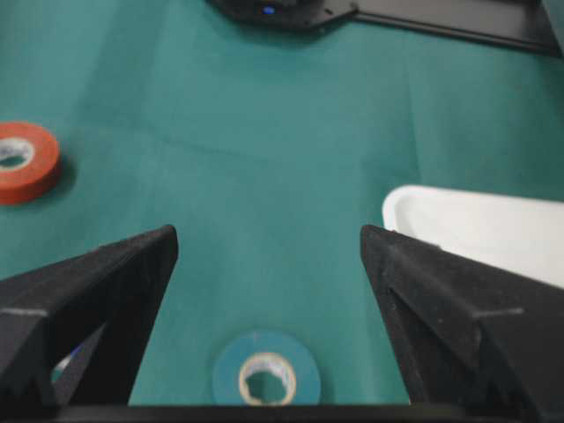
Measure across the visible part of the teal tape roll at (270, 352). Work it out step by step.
Actual span ≈ 6.9 cm
Opposite edges: (214, 367), (316, 367)
Span in pixels = 316 - 214 = 102 px
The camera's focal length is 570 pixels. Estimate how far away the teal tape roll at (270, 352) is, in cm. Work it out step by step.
Depth = focal length · actual span / span in pixels = 570 · 6.9 / 102 = 38.6 cm
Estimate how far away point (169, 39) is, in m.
0.599
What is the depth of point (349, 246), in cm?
46.4
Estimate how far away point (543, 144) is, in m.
0.593
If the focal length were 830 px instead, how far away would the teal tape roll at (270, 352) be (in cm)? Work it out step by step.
Depth = focal length · actual span / span in pixels = 830 · 6.9 / 102 = 56.1 cm
